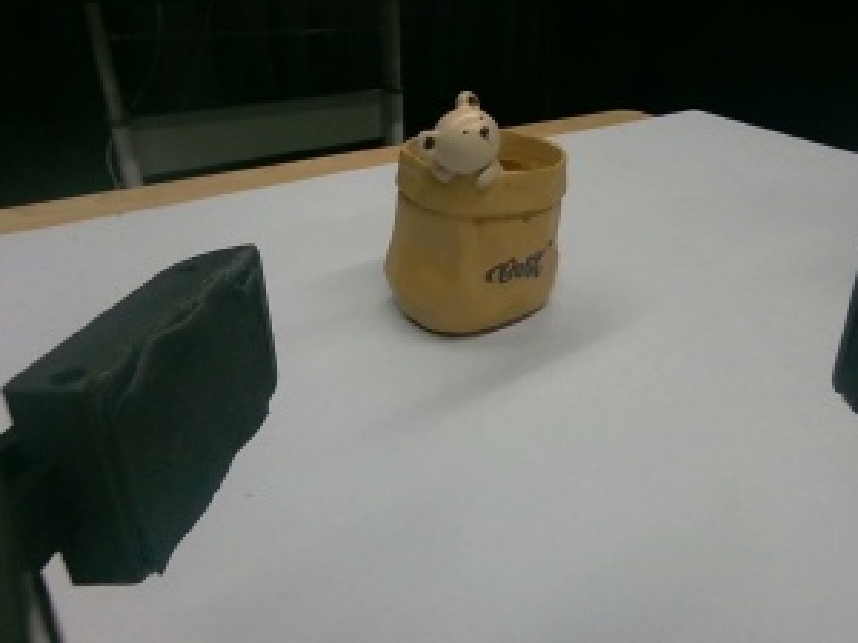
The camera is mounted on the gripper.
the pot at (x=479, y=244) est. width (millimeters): 76
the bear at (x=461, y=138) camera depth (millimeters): 238
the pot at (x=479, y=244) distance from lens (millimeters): 266
